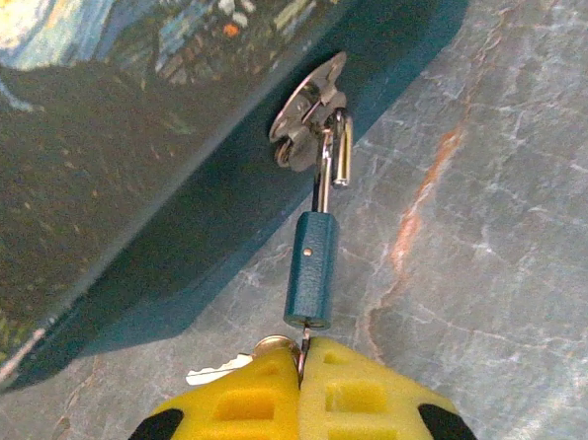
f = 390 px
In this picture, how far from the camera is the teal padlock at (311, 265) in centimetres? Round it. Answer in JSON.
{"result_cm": 9}
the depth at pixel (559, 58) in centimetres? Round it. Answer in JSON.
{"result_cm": 13}
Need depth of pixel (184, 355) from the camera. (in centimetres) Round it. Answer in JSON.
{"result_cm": 14}
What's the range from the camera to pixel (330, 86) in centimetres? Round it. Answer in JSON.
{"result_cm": 8}
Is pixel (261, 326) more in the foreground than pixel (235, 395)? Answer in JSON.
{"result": false}
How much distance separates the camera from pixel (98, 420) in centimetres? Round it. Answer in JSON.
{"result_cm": 14}
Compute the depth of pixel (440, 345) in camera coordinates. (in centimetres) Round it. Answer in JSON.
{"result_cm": 12}
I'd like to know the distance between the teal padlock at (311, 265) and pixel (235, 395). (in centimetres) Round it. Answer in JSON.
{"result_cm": 3}
